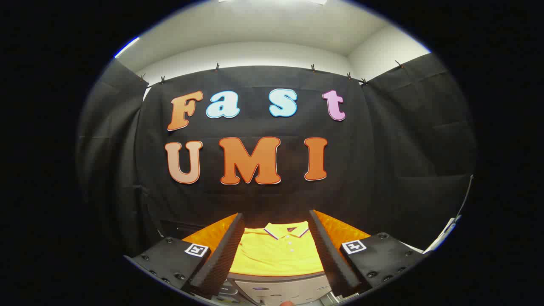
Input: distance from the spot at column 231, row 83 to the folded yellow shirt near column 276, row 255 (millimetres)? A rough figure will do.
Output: 1129 mm
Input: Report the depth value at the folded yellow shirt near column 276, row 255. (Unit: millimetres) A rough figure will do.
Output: 328 mm
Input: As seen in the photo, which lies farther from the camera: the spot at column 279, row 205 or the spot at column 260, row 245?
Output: The spot at column 279, row 205
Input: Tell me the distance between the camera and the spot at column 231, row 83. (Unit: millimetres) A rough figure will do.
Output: 820 mm
